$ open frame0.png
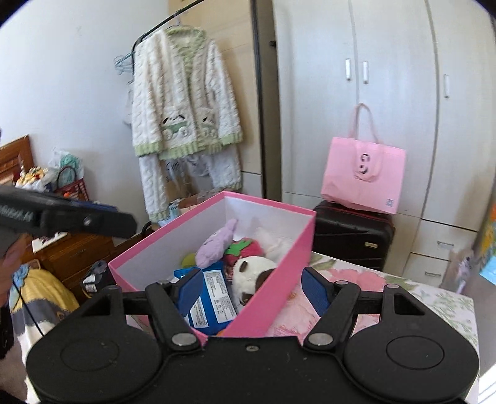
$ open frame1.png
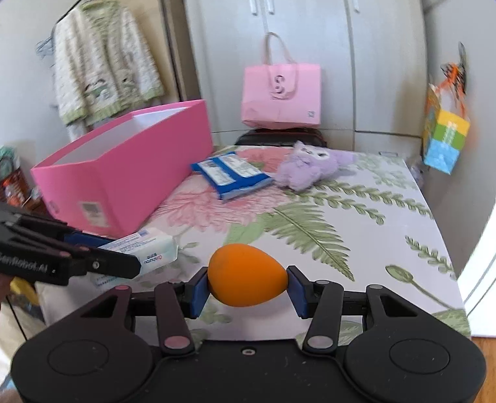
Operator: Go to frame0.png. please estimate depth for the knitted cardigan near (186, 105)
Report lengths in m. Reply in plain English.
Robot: By my estimate, the knitted cardigan near (186, 105) is 0.913 m from the camera.
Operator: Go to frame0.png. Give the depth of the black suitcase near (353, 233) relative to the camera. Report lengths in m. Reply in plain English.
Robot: The camera's distance to the black suitcase near (353, 233) comes out to 0.809 m.
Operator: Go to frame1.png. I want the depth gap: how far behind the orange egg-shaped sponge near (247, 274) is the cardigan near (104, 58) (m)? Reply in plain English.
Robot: The depth gap between the orange egg-shaped sponge near (247, 274) and the farther cardigan near (104, 58) is 0.717 m.
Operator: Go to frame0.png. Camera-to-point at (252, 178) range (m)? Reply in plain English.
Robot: From the lens, the point at (252, 178) is about 1.341 m away.
